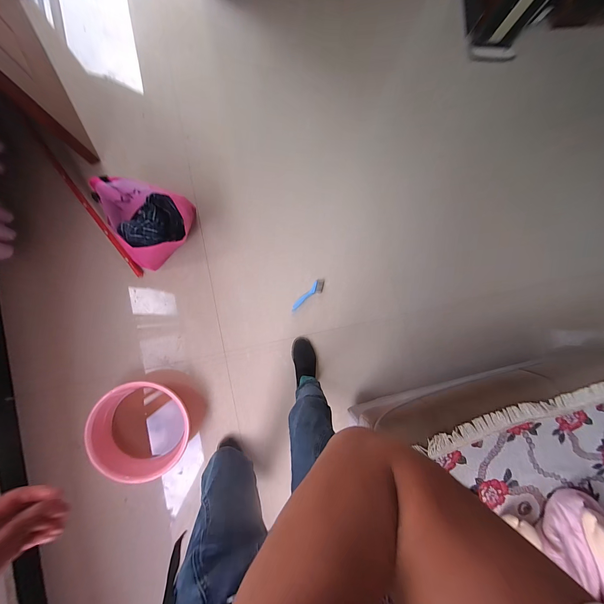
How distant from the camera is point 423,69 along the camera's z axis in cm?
148.3

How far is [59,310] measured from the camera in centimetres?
106.2

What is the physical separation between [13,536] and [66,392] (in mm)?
1008

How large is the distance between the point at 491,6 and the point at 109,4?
170.0 cm

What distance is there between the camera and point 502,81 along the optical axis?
5.192 ft

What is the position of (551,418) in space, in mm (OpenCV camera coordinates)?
(765, 357, 825)

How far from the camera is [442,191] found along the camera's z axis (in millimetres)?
2084

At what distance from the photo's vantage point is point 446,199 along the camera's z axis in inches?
83.41

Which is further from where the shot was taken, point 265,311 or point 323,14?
point 323,14

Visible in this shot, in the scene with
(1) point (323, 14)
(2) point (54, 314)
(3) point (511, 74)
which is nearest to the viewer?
(2) point (54, 314)

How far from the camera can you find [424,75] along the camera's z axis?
1.50 metres

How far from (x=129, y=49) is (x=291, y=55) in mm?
761

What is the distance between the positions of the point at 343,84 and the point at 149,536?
2.30 meters

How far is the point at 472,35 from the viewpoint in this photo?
4.362 feet

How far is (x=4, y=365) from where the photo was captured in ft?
3.22

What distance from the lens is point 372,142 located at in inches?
69.05

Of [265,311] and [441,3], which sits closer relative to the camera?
[265,311]

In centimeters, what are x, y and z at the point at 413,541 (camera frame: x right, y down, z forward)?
(6.1, 13.0, 14.6)

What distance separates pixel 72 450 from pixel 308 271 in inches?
44.92

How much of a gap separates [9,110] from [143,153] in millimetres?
401

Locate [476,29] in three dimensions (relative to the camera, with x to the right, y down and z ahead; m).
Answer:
(0.850, -1.327, 1.308)

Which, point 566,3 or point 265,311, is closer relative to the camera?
point 265,311

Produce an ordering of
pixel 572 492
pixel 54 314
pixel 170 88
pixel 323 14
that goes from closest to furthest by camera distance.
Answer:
pixel 572 492
pixel 54 314
pixel 170 88
pixel 323 14
